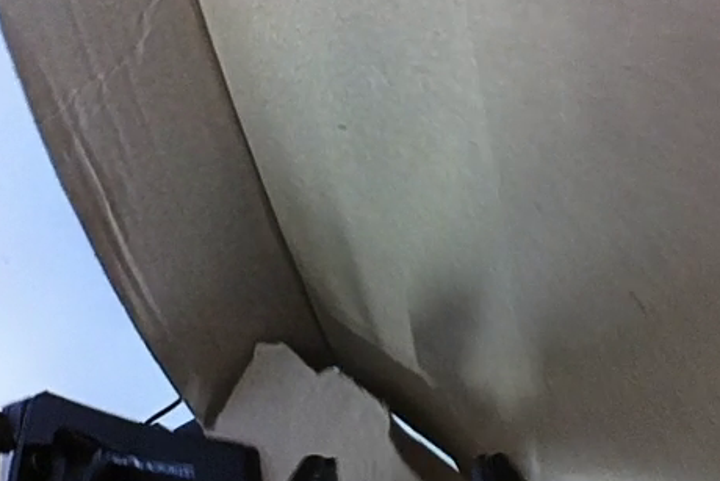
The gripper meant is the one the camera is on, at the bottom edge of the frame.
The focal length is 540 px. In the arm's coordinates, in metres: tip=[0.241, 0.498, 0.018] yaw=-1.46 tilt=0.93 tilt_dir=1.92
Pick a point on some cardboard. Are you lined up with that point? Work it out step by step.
Cardboard: at (547, 141)
Where the gripper would land if it went straight down: (480, 425)
Offset right in the picture ≈ 0.005 m
Offset up in the picture ≈ 0.069 m
Picture right, in the arm's axes = (cos(yaw), sin(yaw)) = (cos(-1.46), sin(-1.46)) = (0.111, -0.994)
Picture up, in the arm's axes = (-sin(yaw), cos(yaw)) = (0.994, 0.111)
Move = offset right × picture right + offset up × picture up = 0.005 × (0.111, -0.994) + 0.069 × (0.994, 0.111) = (0.069, 0.003) m
Target = tip + move = (0.241, 0.498) + (0.069, 0.003) = (0.310, 0.501) m
Length of the move = √(0.069² + 0.003²) = 0.069 m
Lined up (within 0.02 m)? 0.069 ≥ 0.02, so no
